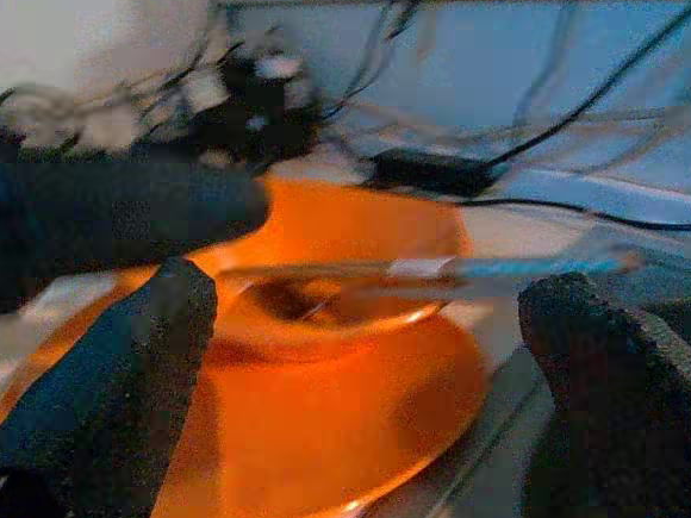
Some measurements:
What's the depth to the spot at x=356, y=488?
~7.4 inches
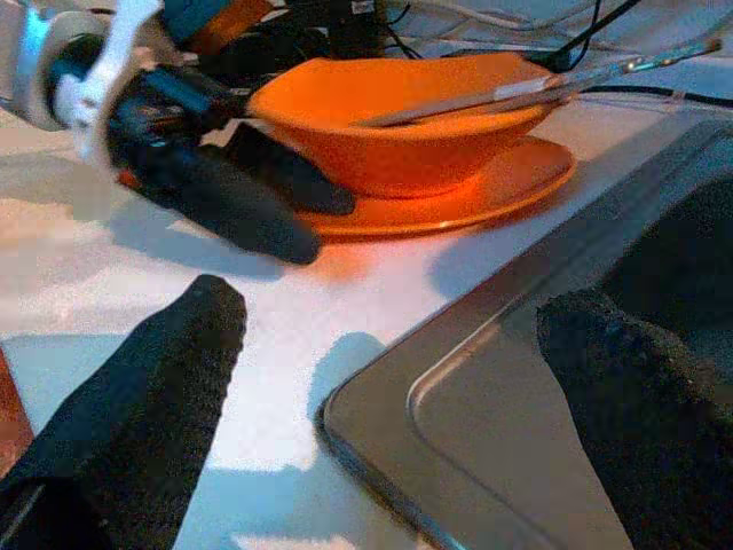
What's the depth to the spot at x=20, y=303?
~8.8 inches
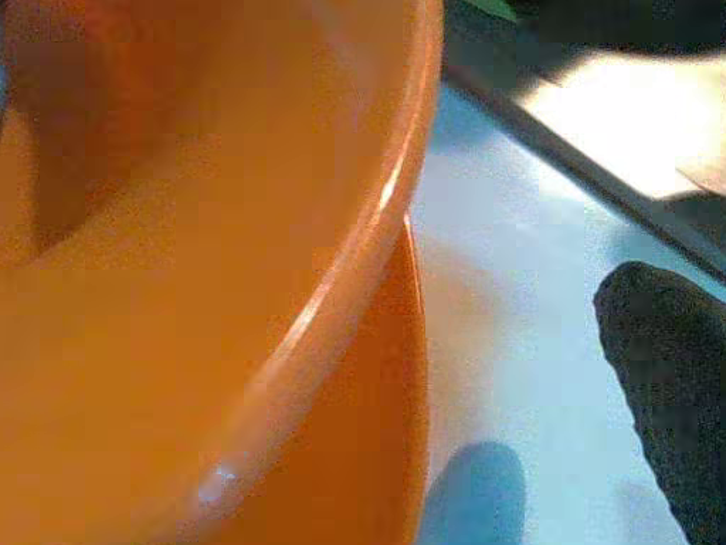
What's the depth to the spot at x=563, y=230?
~5.8 inches
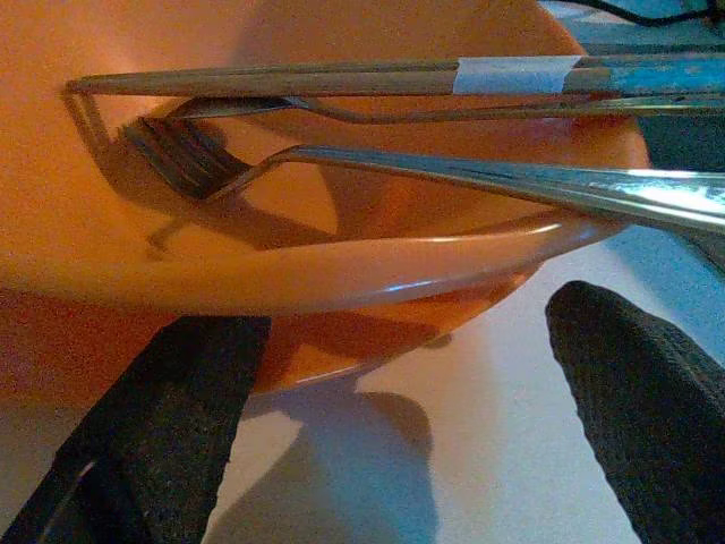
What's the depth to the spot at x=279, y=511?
~4.1 inches
